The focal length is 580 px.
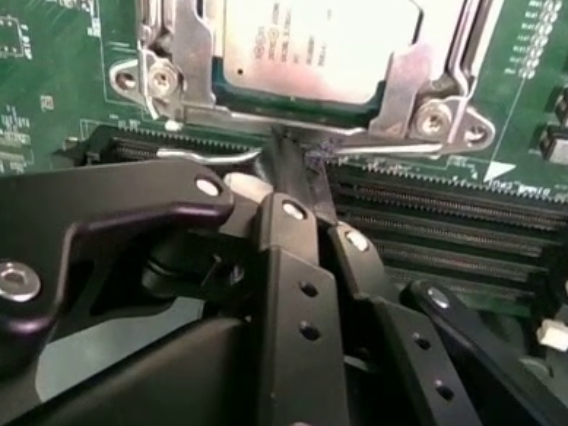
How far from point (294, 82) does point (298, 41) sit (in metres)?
0.010

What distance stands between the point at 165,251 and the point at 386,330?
4.2 cm

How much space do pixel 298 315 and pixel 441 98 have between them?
0.262 ft

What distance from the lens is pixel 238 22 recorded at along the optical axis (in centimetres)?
13.4

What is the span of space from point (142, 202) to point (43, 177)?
0.017 meters

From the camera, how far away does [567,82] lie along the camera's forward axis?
14.1 cm

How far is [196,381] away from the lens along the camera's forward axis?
0.075 m

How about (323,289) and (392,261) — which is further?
(392,261)

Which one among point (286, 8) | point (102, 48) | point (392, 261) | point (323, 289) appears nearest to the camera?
point (323, 289)

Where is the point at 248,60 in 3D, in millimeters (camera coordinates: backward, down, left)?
(-139, -37, 9)

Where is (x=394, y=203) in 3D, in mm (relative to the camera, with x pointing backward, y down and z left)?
(-168, -3, -31)

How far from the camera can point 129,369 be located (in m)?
0.072

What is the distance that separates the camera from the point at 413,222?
16.9 centimetres

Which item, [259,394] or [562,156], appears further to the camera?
[562,156]

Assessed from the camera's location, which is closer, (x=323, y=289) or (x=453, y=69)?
(x=323, y=289)

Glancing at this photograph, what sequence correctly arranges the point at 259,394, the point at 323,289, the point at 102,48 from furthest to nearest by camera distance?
the point at 102,48 → the point at 323,289 → the point at 259,394

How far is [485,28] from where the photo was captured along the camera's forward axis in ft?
0.429

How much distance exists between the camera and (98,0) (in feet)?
0.470

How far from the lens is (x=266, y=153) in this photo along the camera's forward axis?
149 millimetres

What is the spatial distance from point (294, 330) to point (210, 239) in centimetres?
3.4

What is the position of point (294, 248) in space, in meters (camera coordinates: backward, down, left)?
(-0.106, 0.006, -0.002)

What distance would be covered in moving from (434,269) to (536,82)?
6.2cm

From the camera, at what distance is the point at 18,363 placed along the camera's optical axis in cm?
6.9
